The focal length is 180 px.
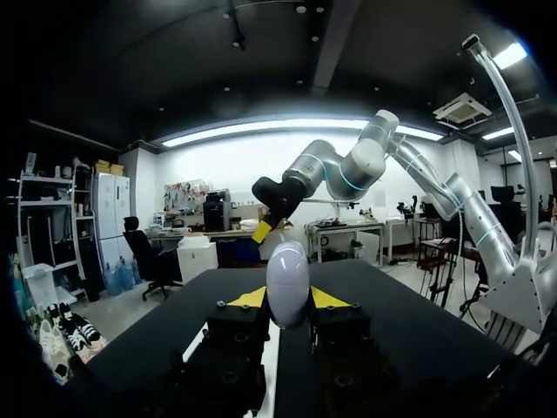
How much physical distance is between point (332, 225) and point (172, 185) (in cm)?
316.5

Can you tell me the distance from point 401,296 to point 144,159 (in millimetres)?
4399

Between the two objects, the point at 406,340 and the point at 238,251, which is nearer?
the point at 406,340

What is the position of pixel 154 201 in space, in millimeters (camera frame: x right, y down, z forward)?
(-2948, -383, 3150)

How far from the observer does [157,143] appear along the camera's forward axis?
289.5cm

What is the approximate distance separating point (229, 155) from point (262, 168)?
2.349 ft

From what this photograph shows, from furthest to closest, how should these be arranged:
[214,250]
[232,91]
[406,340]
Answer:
[232,91]
[214,250]
[406,340]

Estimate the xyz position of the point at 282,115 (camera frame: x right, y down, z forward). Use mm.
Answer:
(-149, -1748, 2739)

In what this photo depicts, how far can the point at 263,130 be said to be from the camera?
10.392 feet

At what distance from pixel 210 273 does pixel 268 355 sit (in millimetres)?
534

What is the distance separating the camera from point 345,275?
1.923 ft

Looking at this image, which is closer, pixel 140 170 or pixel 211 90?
pixel 211 90

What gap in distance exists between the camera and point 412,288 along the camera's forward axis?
5.724 ft

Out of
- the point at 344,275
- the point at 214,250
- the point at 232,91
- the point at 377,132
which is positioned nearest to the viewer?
the point at 377,132

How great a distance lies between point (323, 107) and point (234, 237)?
8.855ft

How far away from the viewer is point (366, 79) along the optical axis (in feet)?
7.791

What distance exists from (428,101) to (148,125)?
6.051 m

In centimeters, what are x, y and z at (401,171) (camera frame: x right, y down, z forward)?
(224.6, -98.3, 317.0)

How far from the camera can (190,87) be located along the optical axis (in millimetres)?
2237

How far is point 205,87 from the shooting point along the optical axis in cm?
235.5

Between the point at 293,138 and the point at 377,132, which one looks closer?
the point at 377,132

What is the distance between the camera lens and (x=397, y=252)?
317.2 centimetres

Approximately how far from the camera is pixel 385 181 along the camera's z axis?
3.169 m
